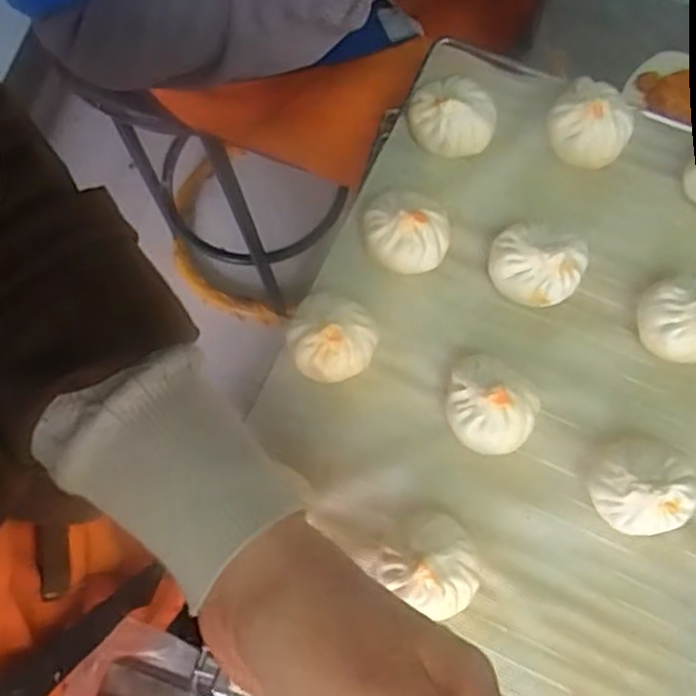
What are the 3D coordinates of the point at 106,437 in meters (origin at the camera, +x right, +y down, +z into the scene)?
(-0.076, 0.028, 0.230)

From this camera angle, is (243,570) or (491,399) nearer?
(243,570)

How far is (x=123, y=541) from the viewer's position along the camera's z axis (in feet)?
1.606

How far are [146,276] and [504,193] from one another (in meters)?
0.301

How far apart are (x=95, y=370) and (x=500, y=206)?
1.056 ft

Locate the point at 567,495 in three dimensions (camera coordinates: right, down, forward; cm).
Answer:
(12.8, 8.6, 42.4)

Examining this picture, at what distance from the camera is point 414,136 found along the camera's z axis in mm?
488

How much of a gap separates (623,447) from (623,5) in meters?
0.391

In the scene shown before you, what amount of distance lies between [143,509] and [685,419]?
325 mm

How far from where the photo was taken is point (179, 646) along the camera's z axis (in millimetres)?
482

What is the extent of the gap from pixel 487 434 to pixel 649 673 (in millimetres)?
157

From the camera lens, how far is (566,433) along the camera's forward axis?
17.11 inches

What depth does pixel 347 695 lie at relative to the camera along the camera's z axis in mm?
187

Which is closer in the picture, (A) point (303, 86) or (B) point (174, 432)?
(B) point (174, 432)

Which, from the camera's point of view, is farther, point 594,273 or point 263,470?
point 594,273

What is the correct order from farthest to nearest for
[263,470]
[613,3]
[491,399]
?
[613,3] > [491,399] > [263,470]

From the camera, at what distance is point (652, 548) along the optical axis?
16.26 inches

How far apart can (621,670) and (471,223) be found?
0.280 m

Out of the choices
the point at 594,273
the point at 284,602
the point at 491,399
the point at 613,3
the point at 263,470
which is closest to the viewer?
the point at 284,602

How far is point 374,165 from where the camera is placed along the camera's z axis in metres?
0.505

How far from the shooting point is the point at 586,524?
0.419 metres

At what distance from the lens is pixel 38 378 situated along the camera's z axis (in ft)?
0.744

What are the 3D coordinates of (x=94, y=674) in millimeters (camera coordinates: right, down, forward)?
(-163, 210, 469)
